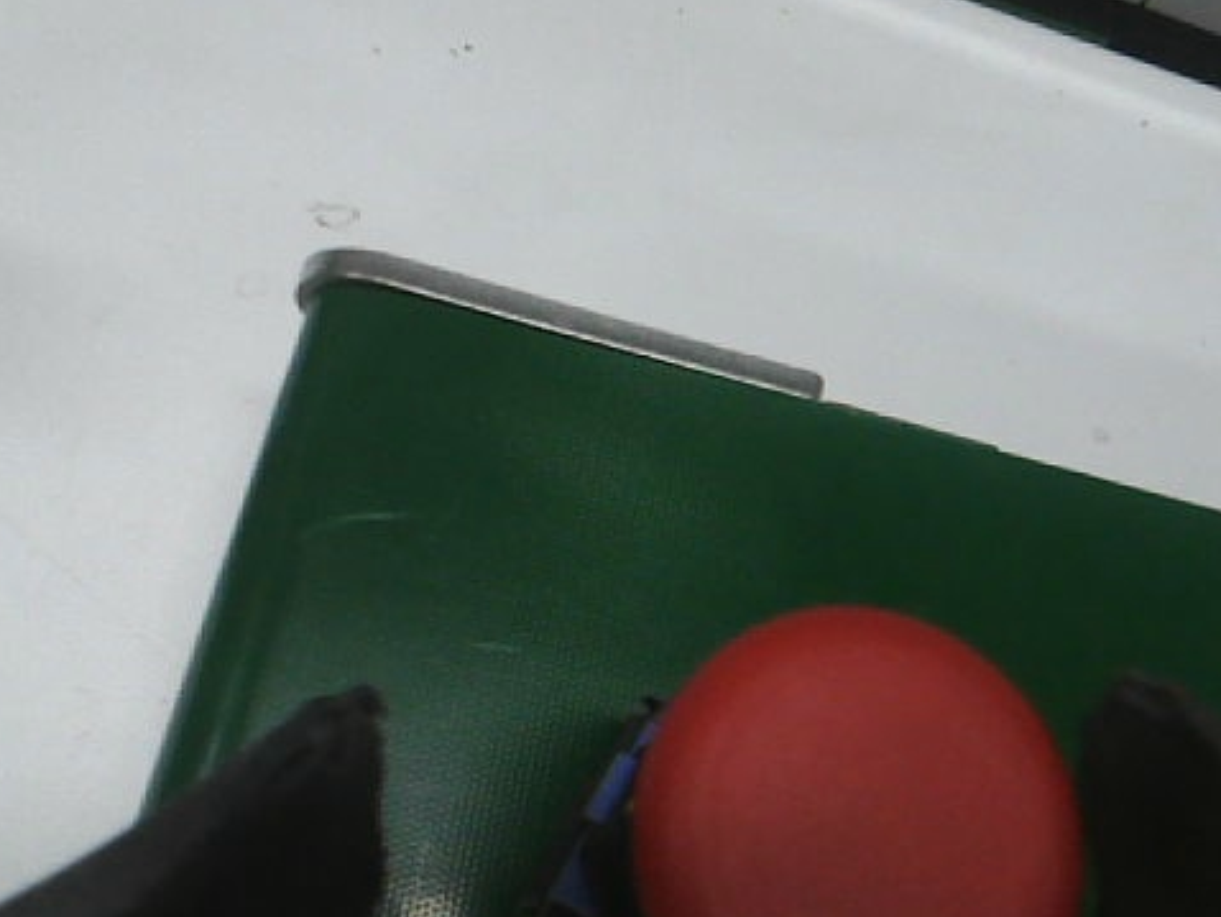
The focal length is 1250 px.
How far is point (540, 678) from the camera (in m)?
0.174
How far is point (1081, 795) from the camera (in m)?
0.120
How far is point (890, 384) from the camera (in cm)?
28.9
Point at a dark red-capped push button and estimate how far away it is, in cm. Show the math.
Pixel: (856, 833)
Edge pixels: (634, 851), (1079, 851)
Size in pixels = 1079 - 634 = 445 px
Real size: about 3.8 cm
Distance from the camera = focal length * real size / size in pixels = 1250 * 3.8 / 445 = 10.7 cm
